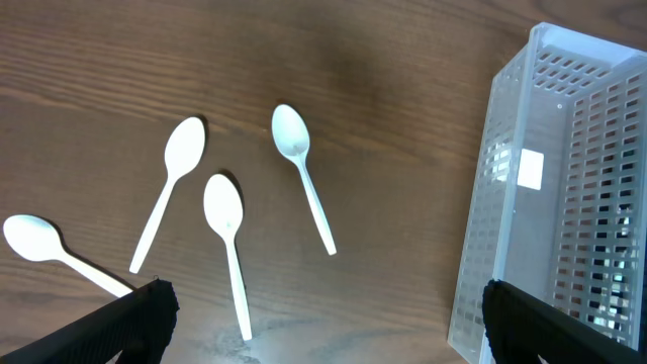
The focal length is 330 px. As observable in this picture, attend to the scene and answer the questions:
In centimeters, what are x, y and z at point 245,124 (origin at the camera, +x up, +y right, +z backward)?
(6.5, -9.0, -36.5)

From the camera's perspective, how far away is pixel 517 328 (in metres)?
0.078

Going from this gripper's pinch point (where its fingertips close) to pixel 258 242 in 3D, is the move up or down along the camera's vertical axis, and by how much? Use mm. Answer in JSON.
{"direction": "down", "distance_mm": 28}

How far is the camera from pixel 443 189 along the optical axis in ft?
1.231

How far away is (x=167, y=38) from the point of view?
373 millimetres

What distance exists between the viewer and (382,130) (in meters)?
0.379

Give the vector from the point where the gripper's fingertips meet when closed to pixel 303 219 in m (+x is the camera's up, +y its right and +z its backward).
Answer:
(-0.006, -0.023, -0.259)

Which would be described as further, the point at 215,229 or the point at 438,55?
the point at 438,55

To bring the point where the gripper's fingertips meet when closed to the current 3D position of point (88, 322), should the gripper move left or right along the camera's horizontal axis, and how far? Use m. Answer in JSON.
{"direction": "left", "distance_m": 0.048}

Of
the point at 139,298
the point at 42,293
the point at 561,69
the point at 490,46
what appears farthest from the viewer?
the point at 490,46

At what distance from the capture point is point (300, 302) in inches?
13.43

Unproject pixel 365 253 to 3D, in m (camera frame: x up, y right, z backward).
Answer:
(-0.075, 0.042, -0.355)

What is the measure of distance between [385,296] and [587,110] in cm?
31.5

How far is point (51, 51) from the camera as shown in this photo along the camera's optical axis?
358 millimetres

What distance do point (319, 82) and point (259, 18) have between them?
0.106 meters

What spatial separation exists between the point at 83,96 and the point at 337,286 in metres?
0.343

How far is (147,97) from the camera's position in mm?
359

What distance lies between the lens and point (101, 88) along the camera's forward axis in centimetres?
35.6

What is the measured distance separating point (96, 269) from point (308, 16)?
362 millimetres

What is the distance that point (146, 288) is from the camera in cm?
8.4

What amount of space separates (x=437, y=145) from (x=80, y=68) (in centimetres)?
41.0

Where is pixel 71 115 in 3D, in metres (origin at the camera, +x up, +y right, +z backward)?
(0.073, -0.274, -0.348)

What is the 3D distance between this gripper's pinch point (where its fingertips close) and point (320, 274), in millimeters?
260

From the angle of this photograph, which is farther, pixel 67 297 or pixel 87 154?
pixel 87 154

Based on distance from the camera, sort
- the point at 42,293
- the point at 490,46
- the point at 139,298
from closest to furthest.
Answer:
the point at 139,298 → the point at 42,293 → the point at 490,46

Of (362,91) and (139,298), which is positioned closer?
(139,298)

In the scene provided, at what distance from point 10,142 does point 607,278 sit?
0.605 metres
